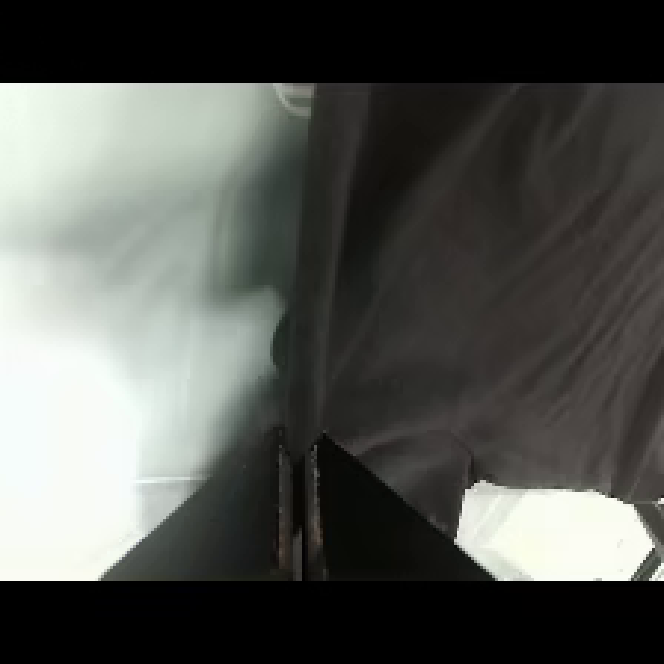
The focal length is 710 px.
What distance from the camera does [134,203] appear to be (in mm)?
160

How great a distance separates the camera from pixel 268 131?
17.3cm

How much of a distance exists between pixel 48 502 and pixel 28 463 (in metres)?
0.017

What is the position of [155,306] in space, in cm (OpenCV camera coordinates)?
(-3.9, -0.9, 17.9)

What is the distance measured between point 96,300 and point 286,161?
0.059 m

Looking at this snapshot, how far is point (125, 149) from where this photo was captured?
0.498 feet

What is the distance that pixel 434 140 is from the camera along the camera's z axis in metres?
0.208

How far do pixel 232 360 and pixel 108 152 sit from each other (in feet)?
0.251

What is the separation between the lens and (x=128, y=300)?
0.173 m

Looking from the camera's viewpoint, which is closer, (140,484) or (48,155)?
(48,155)

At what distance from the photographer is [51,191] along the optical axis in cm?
14.6

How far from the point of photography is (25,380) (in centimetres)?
16.6

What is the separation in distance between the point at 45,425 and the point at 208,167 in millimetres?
75

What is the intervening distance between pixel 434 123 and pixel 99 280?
0.347 feet

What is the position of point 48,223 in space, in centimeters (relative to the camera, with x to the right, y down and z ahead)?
(-5.5, -2.5, 14.9)

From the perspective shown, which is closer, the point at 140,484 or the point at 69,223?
the point at 69,223

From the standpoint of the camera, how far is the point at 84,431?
0.611 ft

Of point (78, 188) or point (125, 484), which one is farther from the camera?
point (125, 484)

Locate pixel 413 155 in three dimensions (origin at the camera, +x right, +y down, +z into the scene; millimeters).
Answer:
(30, -55, 207)

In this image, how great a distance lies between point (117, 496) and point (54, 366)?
55 millimetres

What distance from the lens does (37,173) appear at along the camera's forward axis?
0.142 m
